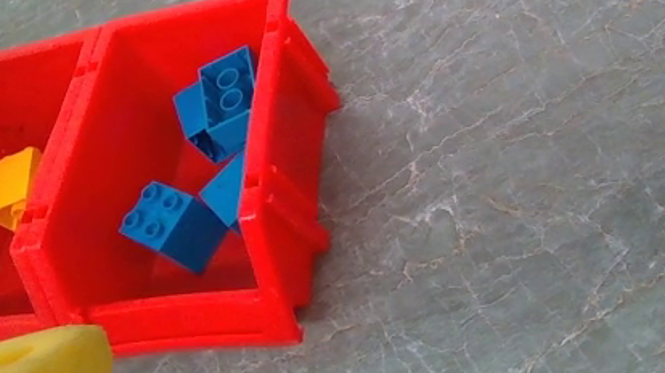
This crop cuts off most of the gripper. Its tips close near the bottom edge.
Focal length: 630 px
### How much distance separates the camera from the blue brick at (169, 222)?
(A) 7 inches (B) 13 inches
(B) 13 inches

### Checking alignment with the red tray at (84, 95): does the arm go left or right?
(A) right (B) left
(B) left

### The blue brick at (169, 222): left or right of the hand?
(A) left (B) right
(A) left

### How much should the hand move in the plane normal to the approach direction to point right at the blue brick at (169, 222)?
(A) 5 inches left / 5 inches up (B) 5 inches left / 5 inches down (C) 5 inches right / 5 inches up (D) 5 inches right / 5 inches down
(B) 5 inches left / 5 inches down

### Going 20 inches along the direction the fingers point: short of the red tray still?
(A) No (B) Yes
(A) No

